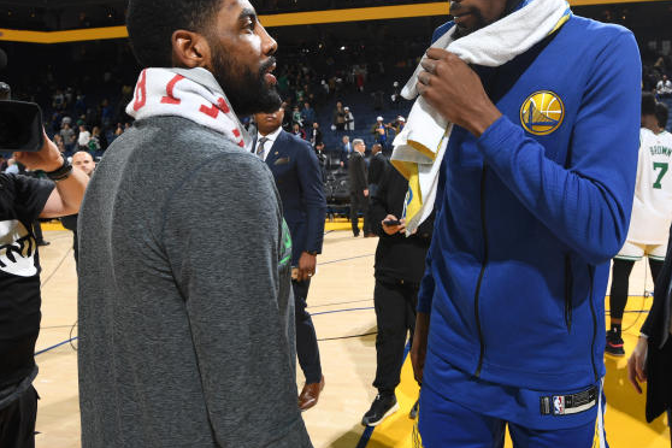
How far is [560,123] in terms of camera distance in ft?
4.55

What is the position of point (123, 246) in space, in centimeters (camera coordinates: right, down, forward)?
(-33, 3, 98)

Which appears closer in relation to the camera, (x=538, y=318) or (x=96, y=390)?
(x=96, y=390)

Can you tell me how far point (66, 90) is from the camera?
28.8 meters

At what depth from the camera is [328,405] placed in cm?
431

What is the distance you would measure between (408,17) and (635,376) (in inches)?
1027

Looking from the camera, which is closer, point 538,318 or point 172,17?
point 172,17

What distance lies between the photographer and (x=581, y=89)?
138 centimetres

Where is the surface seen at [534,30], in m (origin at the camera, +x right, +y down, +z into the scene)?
(0.47, -0.46, 1.35)

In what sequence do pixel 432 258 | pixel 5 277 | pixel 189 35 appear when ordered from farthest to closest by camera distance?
pixel 5 277 → pixel 432 258 → pixel 189 35

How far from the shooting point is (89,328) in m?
1.14

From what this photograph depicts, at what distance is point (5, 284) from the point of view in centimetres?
213

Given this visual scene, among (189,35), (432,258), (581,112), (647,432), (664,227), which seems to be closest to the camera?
(189,35)

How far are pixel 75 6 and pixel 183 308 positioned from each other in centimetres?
3241

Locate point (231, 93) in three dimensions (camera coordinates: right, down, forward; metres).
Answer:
(-0.20, -0.26, 1.19)

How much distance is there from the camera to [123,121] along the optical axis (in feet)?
79.2

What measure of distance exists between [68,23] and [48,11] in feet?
3.79

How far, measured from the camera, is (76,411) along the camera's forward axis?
178 inches

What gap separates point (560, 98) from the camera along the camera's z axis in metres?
1.38

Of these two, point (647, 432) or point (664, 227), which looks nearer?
point (647, 432)

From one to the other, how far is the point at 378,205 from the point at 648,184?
2.17 m

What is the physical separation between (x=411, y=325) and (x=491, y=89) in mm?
3047

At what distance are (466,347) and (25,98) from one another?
32.4 m
